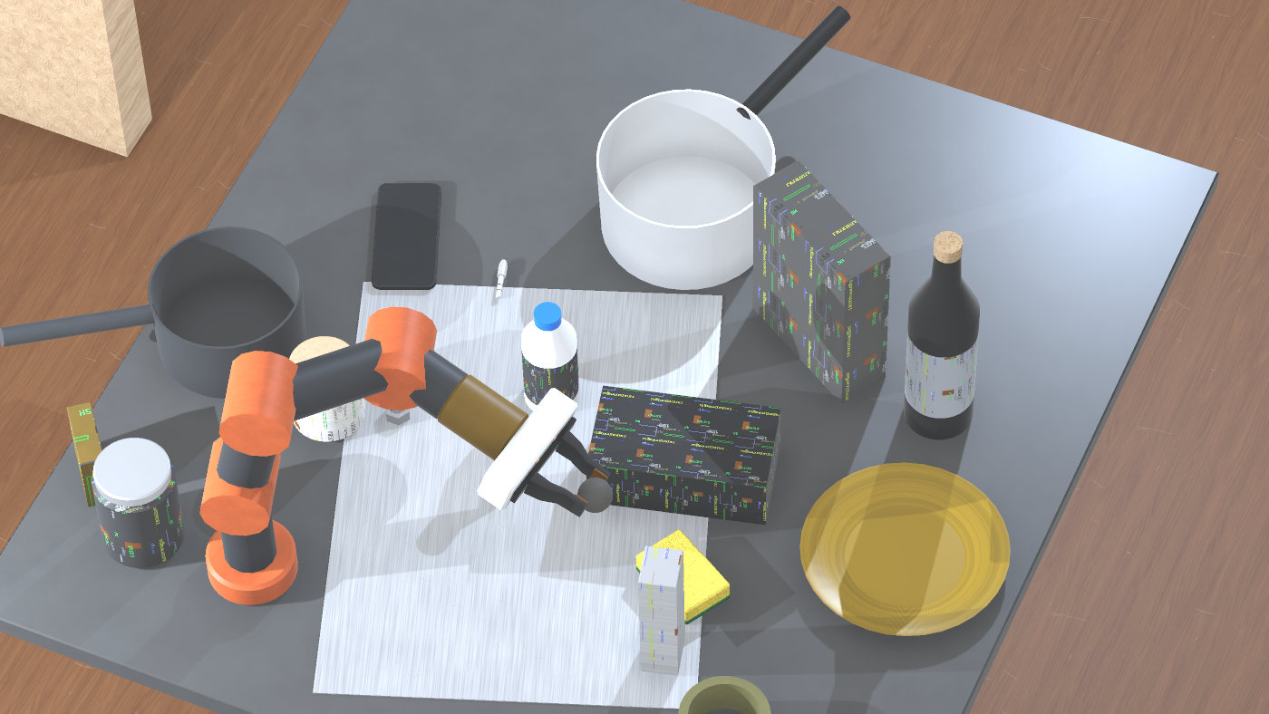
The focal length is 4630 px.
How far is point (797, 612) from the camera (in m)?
4.926
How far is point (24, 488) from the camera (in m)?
5.797
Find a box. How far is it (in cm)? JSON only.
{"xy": [662, 610], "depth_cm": 478.3}
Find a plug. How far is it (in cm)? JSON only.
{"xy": [500, 277], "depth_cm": 519.1}
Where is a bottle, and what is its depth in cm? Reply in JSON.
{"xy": [549, 355], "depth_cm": 500.0}
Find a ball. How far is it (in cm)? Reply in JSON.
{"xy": [595, 494], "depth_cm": 477.7}
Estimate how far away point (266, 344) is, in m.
5.050
